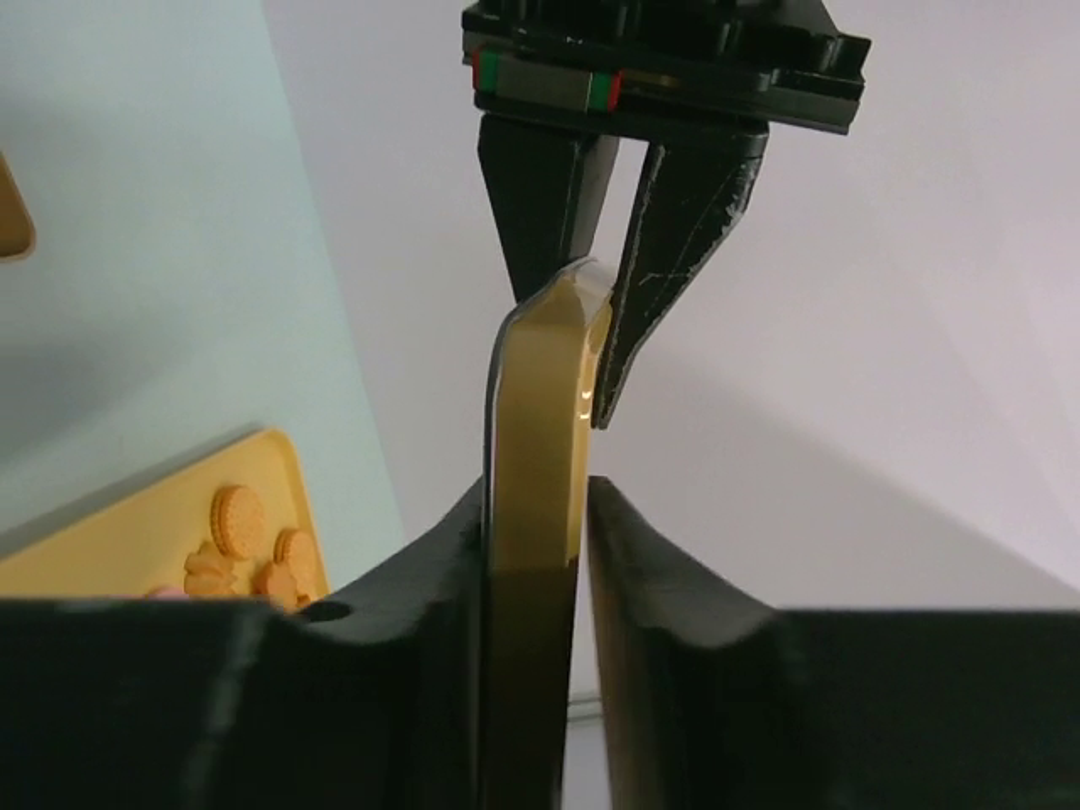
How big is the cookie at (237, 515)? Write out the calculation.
Actual size ≈ 4.3 cm
Endpoints: (237, 486), (237, 557)
Size in pixels = 557 - 486 = 71 px
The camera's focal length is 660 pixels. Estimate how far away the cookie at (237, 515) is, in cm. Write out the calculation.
Distance = focal length · actual size / size in pixels = 660 · 4.3 / 71 = 40.0 cm
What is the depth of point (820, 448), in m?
0.747
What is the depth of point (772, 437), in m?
0.742
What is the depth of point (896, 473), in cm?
75.9
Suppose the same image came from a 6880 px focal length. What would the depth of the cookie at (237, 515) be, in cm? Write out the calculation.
Distance = focal length · actual size / size in pixels = 6880 · 4.3 / 71 = 416.7 cm
